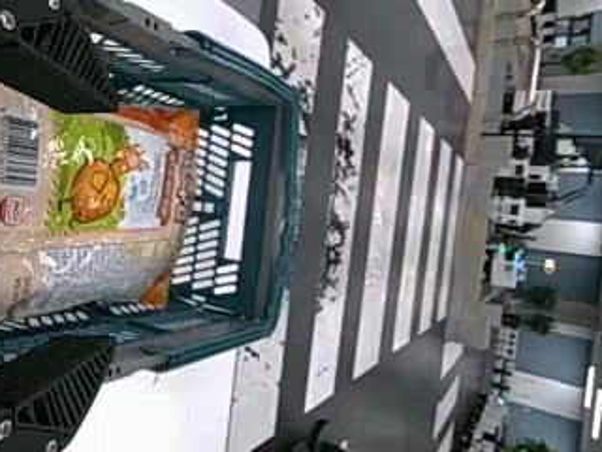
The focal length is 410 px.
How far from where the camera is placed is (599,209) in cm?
1246.2

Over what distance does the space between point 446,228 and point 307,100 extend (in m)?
3.83

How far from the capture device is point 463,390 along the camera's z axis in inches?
346.90

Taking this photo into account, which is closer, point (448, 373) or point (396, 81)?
point (396, 81)

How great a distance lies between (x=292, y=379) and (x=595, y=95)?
12.77m

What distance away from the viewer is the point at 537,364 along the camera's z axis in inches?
497.92

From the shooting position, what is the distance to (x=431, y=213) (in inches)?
181.11

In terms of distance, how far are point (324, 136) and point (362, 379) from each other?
201.3 centimetres

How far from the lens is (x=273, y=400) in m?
2.14

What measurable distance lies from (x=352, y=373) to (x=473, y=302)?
4698 millimetres

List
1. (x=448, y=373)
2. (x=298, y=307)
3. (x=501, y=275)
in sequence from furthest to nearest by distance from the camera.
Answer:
1. (x=501, y=275)
2. (x=448, y=373)
3. (x=298, y=307)

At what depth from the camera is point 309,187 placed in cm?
222.1

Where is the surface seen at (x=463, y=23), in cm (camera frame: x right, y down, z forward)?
(193.0, -241.8, 499.9)

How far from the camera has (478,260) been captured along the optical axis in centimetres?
712.2

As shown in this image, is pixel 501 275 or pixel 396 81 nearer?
pixel 396 81

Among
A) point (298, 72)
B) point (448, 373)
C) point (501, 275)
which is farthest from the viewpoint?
point (501, 275)

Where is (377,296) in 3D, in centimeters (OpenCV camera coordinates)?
(60.7, 57.1, 335.9)

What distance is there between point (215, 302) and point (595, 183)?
49.355ft

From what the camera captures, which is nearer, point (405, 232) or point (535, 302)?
point (405, 232)

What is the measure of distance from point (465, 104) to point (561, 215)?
30.413 feet

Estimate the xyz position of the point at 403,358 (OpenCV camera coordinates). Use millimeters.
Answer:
(1046, 1369, 4300)

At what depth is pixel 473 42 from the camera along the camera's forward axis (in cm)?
551.4

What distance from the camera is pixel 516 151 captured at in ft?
26.85
